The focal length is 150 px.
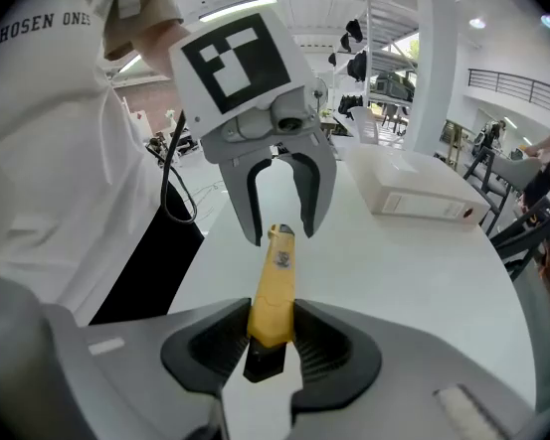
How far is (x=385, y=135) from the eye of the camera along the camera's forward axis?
128.6cm

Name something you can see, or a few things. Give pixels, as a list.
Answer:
- white binder (421, 195)

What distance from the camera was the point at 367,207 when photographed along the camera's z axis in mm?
250

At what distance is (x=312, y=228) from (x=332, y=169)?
68 millimetres

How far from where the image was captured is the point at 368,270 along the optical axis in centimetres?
16.7

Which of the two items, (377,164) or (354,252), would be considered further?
(377,164)

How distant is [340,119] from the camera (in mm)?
1751

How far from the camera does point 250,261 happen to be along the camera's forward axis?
19.1 centimetres

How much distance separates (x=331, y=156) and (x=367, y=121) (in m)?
1.280

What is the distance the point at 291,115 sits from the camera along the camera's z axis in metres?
0.094

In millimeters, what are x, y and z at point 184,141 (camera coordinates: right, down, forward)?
(-2113, -1859, 2983)

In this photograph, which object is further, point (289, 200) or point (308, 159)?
point (289, 200)

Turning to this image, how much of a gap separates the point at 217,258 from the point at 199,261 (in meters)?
0.027

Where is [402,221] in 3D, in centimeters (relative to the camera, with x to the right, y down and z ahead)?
(22.4, 0.1, 21.6)

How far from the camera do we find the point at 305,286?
163mm

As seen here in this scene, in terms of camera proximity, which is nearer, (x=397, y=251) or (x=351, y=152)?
(x=397, y=251)

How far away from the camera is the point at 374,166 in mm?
242

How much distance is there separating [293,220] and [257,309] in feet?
0.549
